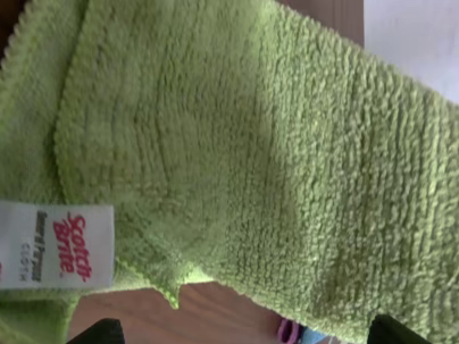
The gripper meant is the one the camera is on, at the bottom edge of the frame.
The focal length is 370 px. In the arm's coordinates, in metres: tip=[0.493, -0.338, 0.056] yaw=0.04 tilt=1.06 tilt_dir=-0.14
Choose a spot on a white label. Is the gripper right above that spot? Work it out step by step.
White label: at (48, 243)
Spot straight below the gripper: (117, 276)
Gap right in the picture ≈ -0.014 m
Gap up in the picture ≈ 0.022 m
Picture right, in the arm's axes = (cos(yaw), sin(yaw)) = (cos(0.04), sin(0.04)) = (0.999, 0.040)
Picture up, in the arm's axes = (-sin(yaw), cos(yaw)) = (-0.040, 0.999)
Move = gap right · picture right + gap up · picture up = -0.014 · (0.999, 0.040) + 0.022 · (-0.040, 0.999) = (-0.015, 0.021) m
Goal = tip + move = (0.493, -0.338) + (-0.015, 0.021) = (0.478, -0.317) m
Length of the move = √((-0.015)² + 0.021²) = 0.026 m
Lined up (within 0.02 m)? 0.026 ≥ 0.02, so no
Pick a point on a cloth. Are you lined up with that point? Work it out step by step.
Cloth: at (306, 183)
Spot straight below the gripper: (117, 276)
Gap right in the picture ≈ 0.048 m
Gap up in the picture ≈ 0.020 m
Picture right, in the arm's axes = (cos(yaw), sin(yaw)) = (cos(0.04), sin(0.04)) = (0.999, 0.040)
Picture up, in the arm's axes = (-sin(yaw), cos(yaw)) = (-0.040, 0.999)
Move = gap right · picture right + gap up · picture up = 0.048 · (0.999, 0.040) + 0.020 · (-0.040, 0.999) = (0.047, 0.022) m
Goal = tip + move = (0.493, -0.338) + (0.047, 0.022) = (0.540, -0.316) m
Length of the move = √(0.047² + 0.022²) = 0.052 m
Lined up (within 0.02 m)? 0.052 ≥ 0.02, so no
